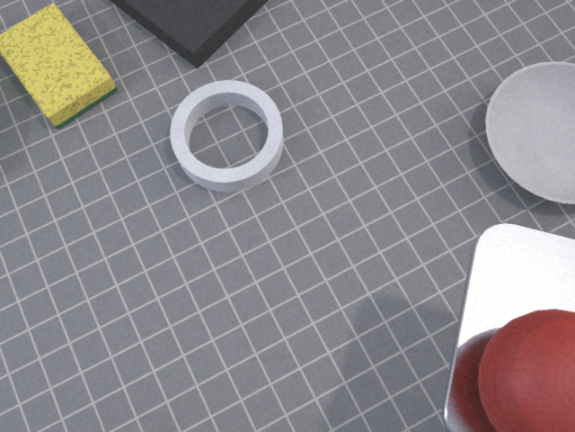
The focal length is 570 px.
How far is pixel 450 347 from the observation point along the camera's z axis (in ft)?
1.559

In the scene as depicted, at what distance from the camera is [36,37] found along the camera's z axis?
54.7cm

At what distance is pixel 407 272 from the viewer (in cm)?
49.6

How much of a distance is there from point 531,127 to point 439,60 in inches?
4.24

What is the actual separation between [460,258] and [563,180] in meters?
0.120

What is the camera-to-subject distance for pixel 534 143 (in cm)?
52.6

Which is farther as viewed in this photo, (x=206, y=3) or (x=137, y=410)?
(x=206, y=3)

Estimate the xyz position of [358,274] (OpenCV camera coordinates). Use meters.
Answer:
(0.061, 0.050, 0.496)

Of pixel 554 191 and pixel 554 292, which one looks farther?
pixel 554 191

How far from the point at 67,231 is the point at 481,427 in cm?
38.1

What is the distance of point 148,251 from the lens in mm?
507

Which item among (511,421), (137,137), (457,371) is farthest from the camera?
(137,137)

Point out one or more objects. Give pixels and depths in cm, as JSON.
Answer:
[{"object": "sponge", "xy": [56, 66], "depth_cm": 53.6}]

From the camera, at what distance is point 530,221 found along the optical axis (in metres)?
0.507

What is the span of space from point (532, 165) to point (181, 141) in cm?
31.7

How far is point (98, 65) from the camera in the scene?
53.6 cm

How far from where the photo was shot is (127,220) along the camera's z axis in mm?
517

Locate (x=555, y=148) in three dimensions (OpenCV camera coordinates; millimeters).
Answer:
(245, -61, 524)
